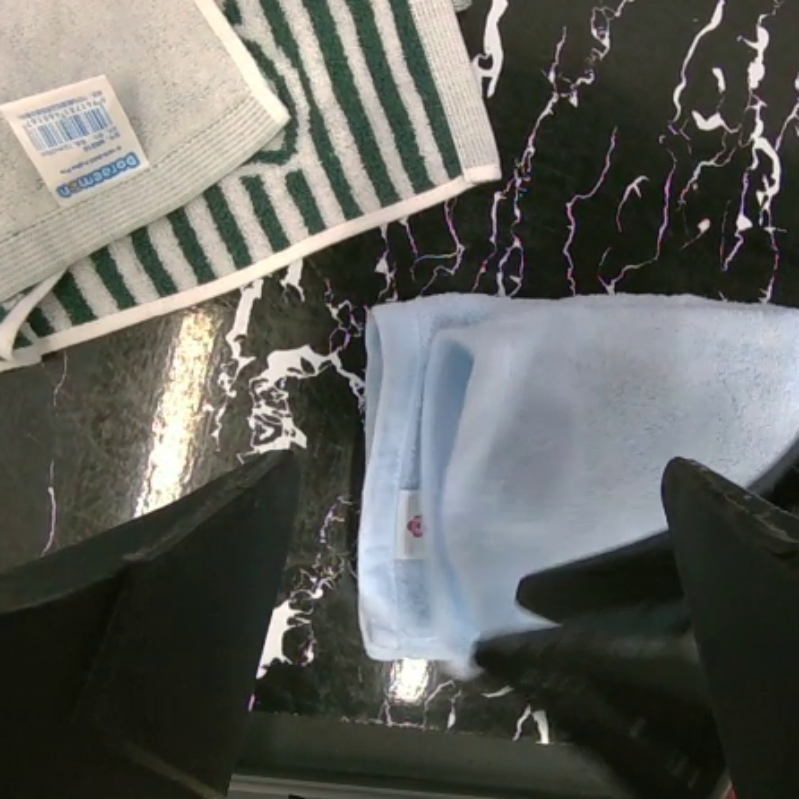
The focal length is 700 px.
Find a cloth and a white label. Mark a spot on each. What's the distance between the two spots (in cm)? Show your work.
Cloth: at (11, 22), depth ~ 23.8 cm
White label: at (76, 133), depth ~ 23.9 cm
Gap in the image plane ~ 4.4 cm
Depth gap = 23.9 - 23.8 = 0.1 cm
Straight-line distance = sqrt(gap in the image plane**2 + depth gap**2) = sqrt(4.4**2 + 0.1**2) = 4.4 cm
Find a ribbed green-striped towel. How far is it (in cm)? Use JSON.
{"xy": [350, 31], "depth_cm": 27.8}
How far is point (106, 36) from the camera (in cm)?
25.0
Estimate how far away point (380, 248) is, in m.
0.30
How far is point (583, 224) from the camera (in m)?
0.32
